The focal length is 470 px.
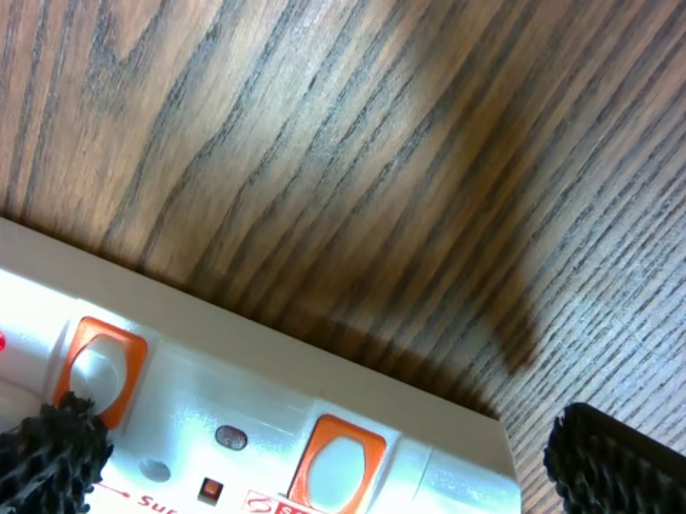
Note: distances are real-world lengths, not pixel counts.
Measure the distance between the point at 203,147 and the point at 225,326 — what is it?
39 millimetres

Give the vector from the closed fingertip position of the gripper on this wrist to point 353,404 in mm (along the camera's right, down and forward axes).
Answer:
(4, -4, 2)

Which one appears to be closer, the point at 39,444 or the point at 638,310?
the point at 39,444

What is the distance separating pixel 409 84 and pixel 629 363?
0.257 ft

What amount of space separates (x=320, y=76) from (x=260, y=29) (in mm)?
14

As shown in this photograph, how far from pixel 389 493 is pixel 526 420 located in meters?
0.041

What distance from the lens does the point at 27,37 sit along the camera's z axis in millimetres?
94

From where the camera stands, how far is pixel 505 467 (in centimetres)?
9.9

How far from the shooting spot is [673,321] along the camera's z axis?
0.325 feet

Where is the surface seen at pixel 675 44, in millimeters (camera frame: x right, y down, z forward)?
(57, -37, 80)

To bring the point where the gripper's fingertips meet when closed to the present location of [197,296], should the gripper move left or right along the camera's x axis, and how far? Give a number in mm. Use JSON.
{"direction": "left", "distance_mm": 34}

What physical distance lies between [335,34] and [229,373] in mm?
69

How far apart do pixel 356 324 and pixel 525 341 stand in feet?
0.126

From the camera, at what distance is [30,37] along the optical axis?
9.3cm

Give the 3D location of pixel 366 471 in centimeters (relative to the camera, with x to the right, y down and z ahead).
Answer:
(0.5, 4.5, 9.6)

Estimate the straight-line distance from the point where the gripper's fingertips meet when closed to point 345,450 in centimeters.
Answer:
0.6

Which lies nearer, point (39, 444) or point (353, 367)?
point (39, 444)

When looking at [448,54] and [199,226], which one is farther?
[199,226]

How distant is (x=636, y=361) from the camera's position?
104 millimetres

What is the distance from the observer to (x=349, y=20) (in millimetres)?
85

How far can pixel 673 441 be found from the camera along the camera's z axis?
0.363 feet

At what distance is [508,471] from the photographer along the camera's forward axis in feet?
0.322

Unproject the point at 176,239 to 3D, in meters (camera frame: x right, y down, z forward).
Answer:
(-0.039, -0.004, 0.107)

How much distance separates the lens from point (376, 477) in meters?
0.096

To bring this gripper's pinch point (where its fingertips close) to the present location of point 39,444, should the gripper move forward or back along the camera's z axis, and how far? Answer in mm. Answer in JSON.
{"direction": "back", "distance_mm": 18}
